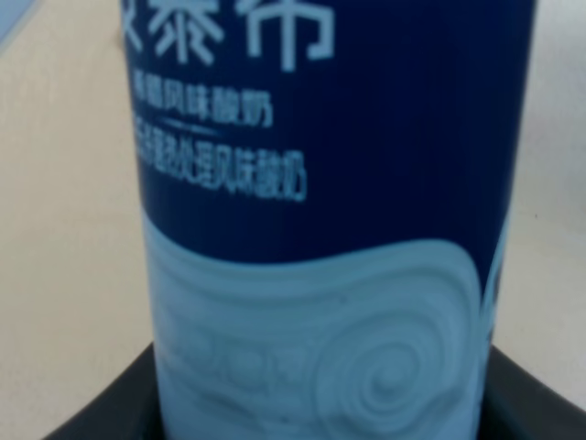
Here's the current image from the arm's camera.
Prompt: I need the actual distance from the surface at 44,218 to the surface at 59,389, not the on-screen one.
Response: About 12.8 centimeters

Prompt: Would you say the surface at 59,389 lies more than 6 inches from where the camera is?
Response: Yes

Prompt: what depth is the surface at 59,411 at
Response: About 35.6 centimeters

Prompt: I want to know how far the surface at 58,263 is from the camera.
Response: About 40.1 centimeters

